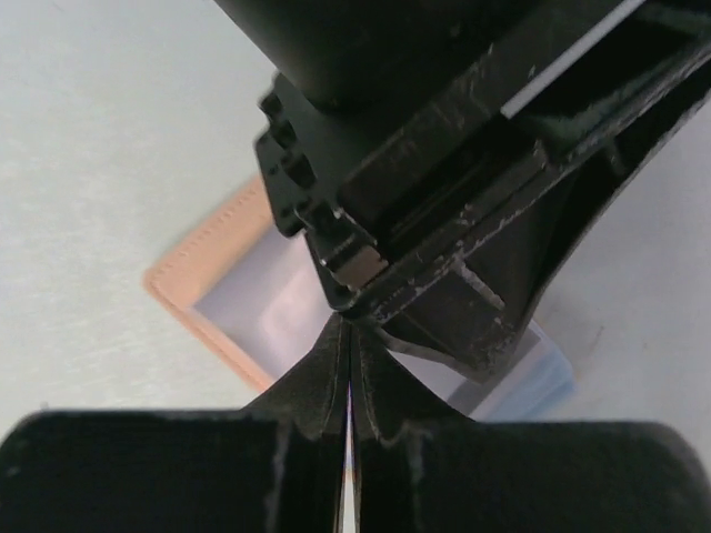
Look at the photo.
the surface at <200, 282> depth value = 0.176 meters.
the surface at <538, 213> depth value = 0.112 meters.
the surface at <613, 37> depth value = 0.090 meters.
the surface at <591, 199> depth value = 0.109 meters.
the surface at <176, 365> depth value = 0.181 meters.
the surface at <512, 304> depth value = 0.132 meters.
